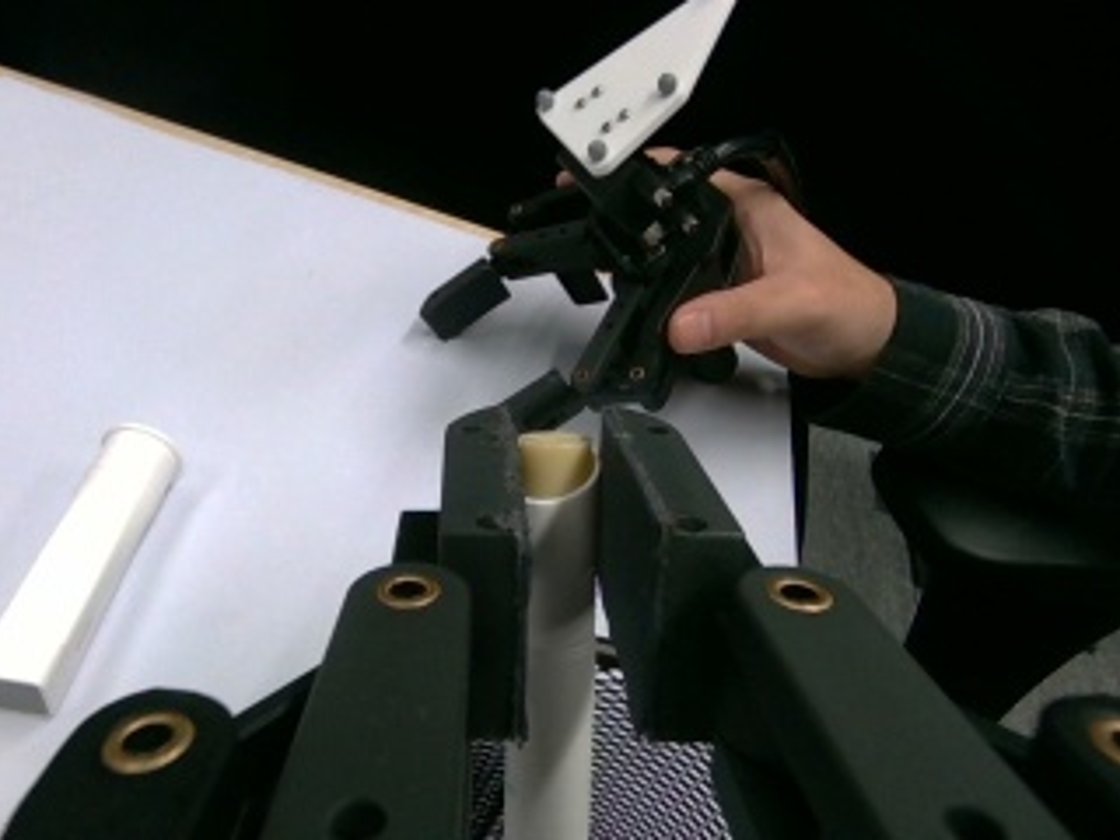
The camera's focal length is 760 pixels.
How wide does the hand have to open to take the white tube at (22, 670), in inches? Approximately 0.9 in.
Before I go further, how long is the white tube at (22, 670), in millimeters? Approximately 89 mm.
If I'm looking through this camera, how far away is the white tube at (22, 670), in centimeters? Approximately 19.1 cm.
